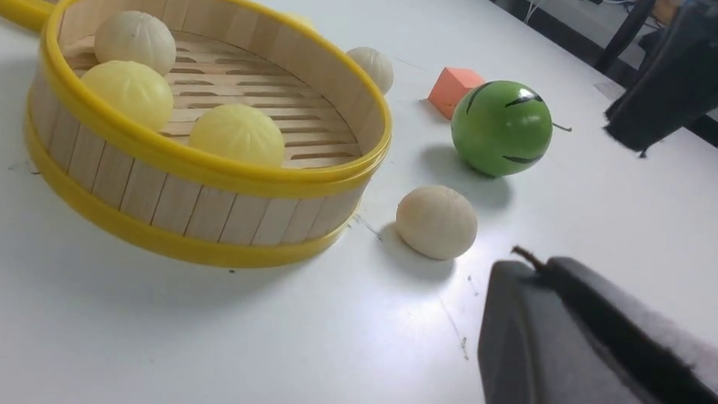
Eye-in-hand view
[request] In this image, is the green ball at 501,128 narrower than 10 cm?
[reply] yes
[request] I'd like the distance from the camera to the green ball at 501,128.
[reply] Approximately 52.0 cm.
